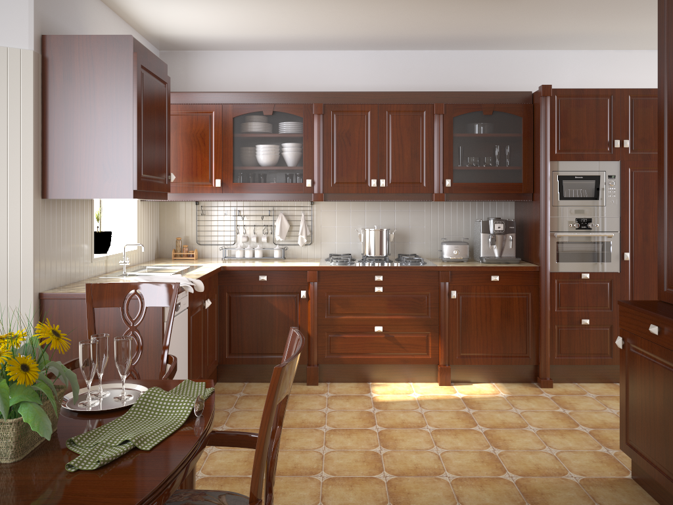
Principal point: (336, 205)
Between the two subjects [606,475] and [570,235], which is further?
[570,235]

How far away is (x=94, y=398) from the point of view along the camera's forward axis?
1.40 meters

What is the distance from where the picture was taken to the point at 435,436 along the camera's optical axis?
3080 millimetres

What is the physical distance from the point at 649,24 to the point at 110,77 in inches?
135

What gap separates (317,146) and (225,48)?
3.82 feet

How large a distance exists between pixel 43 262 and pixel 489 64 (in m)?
3.44

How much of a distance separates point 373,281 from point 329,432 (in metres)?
1.15

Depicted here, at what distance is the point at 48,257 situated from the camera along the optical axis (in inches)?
112

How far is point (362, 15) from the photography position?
373 centimetres

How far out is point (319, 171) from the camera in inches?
161

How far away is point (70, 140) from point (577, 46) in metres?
3.65

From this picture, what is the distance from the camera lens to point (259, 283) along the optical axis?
3.99 meters

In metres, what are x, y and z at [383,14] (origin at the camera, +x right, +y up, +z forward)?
(0.30, 1.22, 3.70)

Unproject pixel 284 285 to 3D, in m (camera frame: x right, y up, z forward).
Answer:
(-0.35, -0.54, 3.99)

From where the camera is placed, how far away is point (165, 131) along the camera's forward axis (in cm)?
324

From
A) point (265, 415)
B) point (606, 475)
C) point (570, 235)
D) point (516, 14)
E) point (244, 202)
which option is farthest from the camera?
point (244, 202)

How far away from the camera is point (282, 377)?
1037 mm

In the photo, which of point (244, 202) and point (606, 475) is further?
point (244, 202)

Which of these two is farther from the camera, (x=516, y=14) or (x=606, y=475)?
(x=516, y=14)

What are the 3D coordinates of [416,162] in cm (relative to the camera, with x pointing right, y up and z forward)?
(56, 31, 410)

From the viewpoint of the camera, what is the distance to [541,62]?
456cm

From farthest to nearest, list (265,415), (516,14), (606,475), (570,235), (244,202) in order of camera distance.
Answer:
(244,202) > (570,235) > (516,14) > (606,475) > (265,415)

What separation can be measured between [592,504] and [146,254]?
321 centimetres
